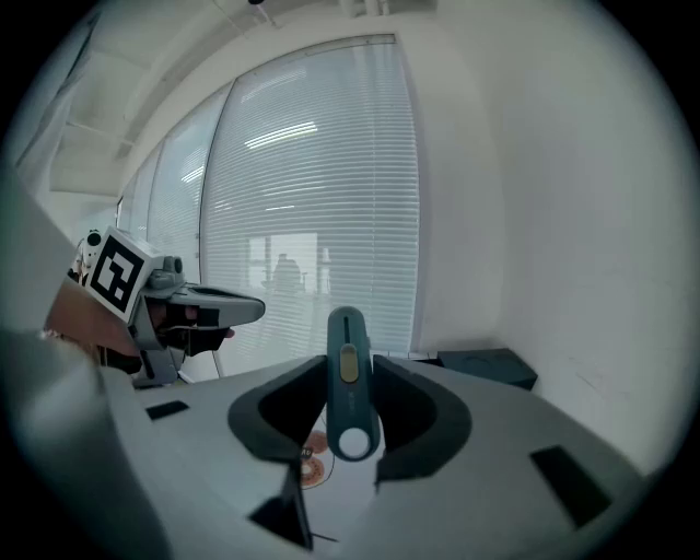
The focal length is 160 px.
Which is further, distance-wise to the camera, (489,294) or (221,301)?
(489,294)

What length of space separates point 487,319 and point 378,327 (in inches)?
14.85

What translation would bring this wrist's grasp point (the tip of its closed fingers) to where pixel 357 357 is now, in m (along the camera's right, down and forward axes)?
(0.012, 0.003, 0.003)

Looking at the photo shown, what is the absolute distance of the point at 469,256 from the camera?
0.45 meters

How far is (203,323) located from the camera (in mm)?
130

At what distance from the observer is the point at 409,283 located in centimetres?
53.7

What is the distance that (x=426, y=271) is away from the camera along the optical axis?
0.49 meters

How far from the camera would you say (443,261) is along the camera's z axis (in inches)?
18.73

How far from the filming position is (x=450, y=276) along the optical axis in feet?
1.56

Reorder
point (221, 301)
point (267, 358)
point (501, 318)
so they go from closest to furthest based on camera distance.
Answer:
point (221, 301) → point (501, 318) → point (267, 358)

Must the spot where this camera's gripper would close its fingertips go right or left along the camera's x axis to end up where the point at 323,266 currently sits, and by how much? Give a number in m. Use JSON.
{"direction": "left", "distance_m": 0.091}

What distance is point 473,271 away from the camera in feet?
1.49

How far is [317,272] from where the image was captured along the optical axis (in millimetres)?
596

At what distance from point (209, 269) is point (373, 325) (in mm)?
855

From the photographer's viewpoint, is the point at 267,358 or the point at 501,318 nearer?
the point at 501,318

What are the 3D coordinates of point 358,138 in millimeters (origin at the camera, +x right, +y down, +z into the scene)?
(28, -513, 501)

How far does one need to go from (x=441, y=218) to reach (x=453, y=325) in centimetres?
34.9

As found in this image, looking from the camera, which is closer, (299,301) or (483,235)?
(483,235)

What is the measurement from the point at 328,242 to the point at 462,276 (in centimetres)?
46.0

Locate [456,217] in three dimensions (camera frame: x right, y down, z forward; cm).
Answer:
(33.2, -19.0, 44.9)

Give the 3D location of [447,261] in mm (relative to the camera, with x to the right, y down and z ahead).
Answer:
(305, -50, 472)

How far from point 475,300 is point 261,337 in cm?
86.1

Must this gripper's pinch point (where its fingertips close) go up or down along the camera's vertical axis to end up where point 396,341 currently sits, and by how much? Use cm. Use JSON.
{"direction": "down", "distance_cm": 17.9}

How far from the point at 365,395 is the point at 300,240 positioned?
0.58 meters

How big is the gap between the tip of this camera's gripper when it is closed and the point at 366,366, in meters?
0.02

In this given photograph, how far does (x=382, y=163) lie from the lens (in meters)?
0.50

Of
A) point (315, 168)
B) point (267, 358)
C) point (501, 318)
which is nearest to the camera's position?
point (501, 318)
